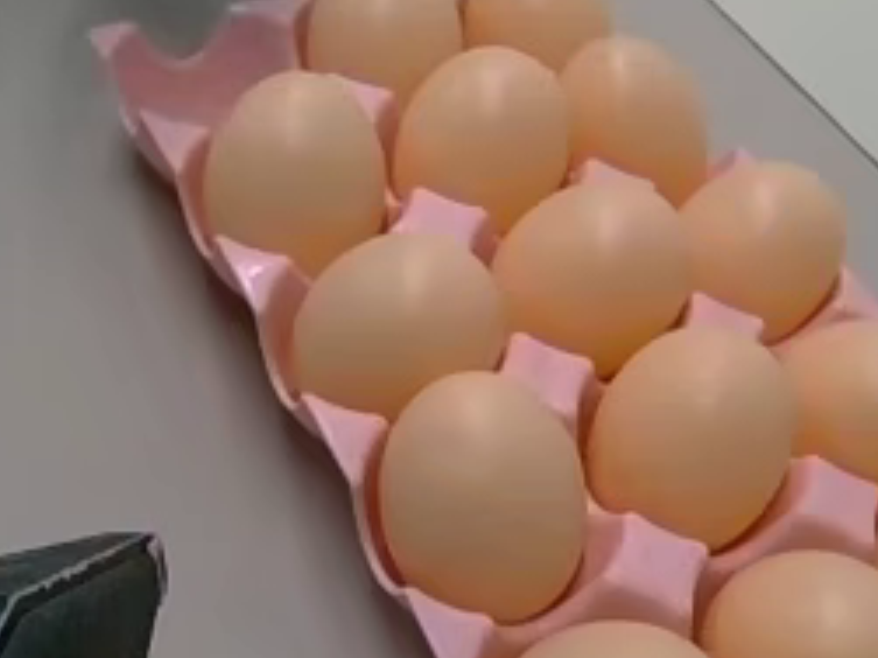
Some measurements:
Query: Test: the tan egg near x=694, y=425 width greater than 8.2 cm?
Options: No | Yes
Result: No
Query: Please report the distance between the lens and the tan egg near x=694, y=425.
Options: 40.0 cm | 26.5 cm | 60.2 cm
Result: 26.5 cm
